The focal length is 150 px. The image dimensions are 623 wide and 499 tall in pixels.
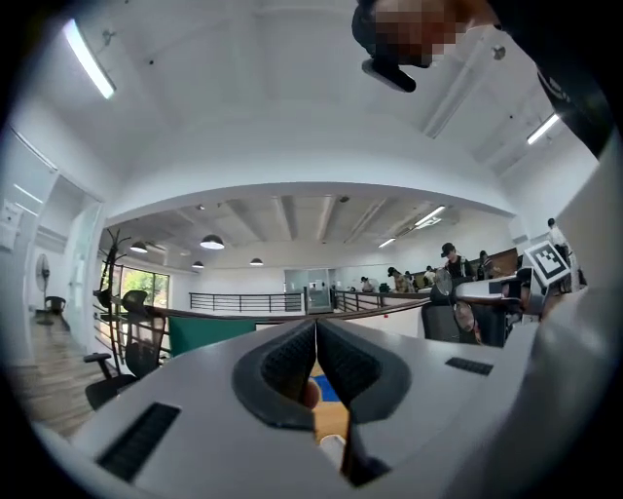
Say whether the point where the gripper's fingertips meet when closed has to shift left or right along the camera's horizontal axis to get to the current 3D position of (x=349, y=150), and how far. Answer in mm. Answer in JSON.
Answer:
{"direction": "right", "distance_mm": 409}

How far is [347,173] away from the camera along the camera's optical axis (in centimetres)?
131.4

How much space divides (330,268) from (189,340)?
461.0 cm

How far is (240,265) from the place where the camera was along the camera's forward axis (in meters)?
4.954

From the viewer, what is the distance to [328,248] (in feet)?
17.263

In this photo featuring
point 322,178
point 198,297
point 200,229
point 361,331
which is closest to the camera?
point 361,331

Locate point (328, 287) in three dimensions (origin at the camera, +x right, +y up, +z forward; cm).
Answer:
(59.8, -152.8, 504.2)

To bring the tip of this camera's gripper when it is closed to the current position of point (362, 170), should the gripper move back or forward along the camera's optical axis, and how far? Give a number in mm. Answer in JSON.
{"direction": "forward", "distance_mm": 1234}

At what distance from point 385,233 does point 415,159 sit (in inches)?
152.22

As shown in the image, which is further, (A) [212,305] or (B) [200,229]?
(A) [212,305]

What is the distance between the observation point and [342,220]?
15.018 feet

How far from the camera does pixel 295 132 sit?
1.451m

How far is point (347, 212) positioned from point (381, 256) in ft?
7.567

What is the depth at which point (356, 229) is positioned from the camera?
4.812m

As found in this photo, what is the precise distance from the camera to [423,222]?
3.764m

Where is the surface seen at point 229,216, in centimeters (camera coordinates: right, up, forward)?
(-229.5, 77.8, 375.4)

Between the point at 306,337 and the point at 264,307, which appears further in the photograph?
the point at 264,307

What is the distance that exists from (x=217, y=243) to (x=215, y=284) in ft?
10.018

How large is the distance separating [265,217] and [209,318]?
12.015 feet

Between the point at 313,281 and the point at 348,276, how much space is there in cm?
121.2

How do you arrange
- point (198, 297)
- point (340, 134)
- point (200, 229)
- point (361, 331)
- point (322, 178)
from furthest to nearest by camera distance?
point (198, 297)
point (200, 229)
point (340, 134)
point (322, 178)
point (361, 331)

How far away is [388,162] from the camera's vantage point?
1410 mm

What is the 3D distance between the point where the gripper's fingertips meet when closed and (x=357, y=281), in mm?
5289

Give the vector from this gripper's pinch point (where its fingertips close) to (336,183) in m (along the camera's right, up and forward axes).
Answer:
(0.221, 0.619, 1.183)

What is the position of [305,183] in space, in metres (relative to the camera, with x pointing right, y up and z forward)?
(-0.058, 0.553, 1.273)

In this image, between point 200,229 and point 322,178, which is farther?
point 200,229

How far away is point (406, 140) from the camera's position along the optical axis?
1.570 metres
